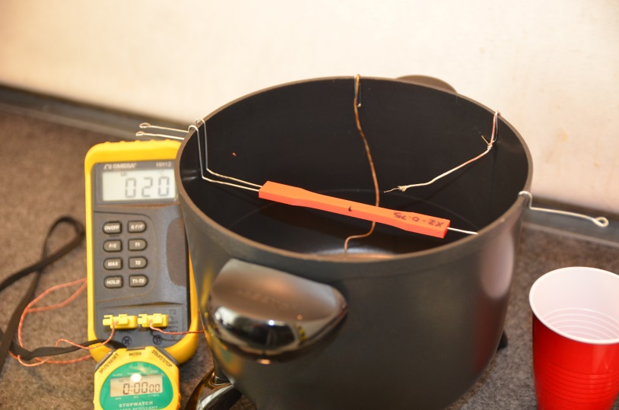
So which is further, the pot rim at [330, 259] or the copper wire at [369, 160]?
The copper wire.
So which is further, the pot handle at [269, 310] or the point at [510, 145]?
The point at [510, 145].
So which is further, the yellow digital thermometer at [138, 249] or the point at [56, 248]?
The point at [56, 248].
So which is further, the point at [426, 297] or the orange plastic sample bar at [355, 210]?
The orange plastic sample bar at [355, 210].
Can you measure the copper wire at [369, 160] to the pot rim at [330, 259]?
26.7 cm.
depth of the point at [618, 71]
107.7 cm.
